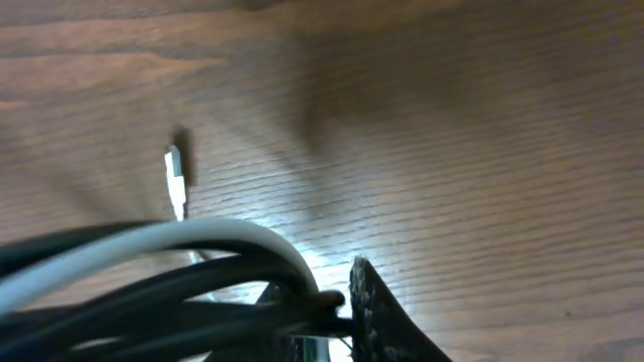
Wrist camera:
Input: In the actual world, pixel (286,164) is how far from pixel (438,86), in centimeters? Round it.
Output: 8 centimeters
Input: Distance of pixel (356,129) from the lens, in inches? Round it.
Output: 6 inches
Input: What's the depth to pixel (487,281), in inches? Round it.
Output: 7 inches
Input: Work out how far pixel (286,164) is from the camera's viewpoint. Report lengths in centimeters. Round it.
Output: 16 centimeters
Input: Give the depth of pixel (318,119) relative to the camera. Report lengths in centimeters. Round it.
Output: 16 centimeters
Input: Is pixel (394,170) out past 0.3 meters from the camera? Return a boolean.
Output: false
